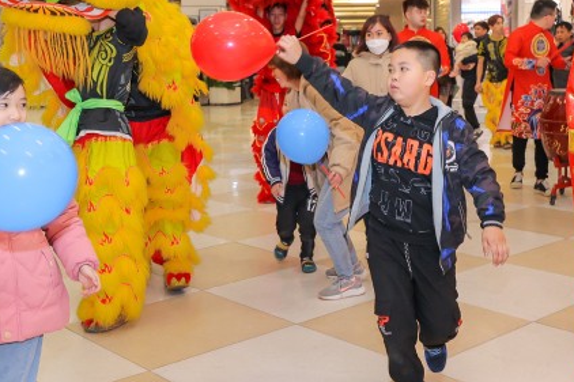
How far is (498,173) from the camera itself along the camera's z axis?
24.6 feet

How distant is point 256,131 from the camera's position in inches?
218

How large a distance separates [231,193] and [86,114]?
3372mm

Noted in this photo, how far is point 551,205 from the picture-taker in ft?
20.0

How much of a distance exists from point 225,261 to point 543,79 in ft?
11.5

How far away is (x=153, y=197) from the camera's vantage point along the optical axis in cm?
392

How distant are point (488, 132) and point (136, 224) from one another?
8.70m

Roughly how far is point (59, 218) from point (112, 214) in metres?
1.32

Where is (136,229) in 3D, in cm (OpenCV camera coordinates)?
(-64, 16, 343)

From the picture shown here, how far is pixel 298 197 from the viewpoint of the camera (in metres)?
4.35

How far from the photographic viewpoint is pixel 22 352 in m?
1.99

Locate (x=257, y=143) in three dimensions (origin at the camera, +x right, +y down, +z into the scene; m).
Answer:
(-0.21, -0.35, 5.77)

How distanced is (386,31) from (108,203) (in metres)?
1.56

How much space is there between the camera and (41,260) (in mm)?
1982

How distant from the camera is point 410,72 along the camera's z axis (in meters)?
2.37

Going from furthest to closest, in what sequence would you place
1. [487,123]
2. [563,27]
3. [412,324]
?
[487,123], [563,27], [412,324]

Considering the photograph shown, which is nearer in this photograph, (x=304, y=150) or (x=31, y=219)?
(x=31, y=219)

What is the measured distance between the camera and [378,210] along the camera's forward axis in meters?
2.52

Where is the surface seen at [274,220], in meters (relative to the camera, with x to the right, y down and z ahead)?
(-0.09, 0.21, 5.66)

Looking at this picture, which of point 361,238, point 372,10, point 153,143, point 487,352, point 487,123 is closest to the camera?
point 487,352

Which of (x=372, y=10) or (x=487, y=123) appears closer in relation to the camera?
(x=487, y=123)

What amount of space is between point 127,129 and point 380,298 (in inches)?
58.6

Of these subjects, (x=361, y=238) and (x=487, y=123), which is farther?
(x=487, y=123)
